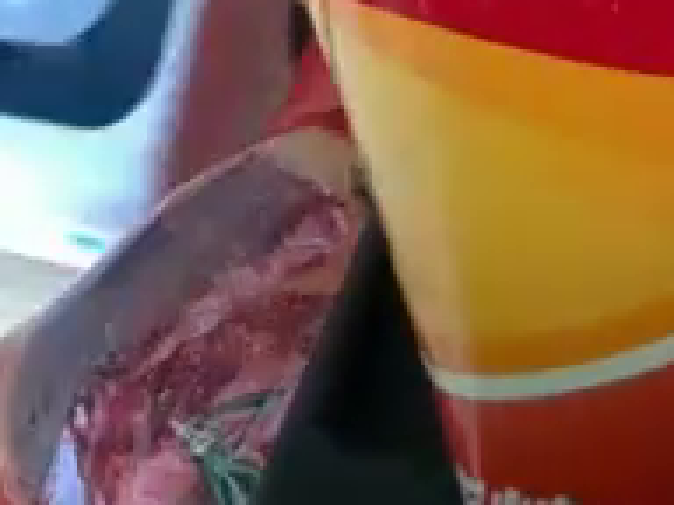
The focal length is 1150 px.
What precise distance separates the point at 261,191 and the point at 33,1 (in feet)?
0.253

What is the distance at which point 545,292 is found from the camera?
0.066 meters

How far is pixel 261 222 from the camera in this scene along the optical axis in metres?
0.122

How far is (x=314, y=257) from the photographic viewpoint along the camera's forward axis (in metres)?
0.117

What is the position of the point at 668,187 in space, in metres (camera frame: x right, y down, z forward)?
(0.018, -0.004, 0.062)

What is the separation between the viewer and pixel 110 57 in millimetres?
179

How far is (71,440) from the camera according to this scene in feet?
0.415

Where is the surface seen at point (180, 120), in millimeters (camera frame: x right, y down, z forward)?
(-23, -20, 180)

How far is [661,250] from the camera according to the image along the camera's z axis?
2.47 inches

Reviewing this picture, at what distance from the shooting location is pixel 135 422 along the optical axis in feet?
0.397

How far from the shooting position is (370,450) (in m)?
0.082

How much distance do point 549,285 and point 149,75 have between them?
12.2 centimetres

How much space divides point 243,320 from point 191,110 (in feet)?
0.233

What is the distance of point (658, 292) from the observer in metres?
0.064

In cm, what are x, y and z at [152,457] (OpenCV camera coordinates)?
(-1.7, 2.0, 11.8)
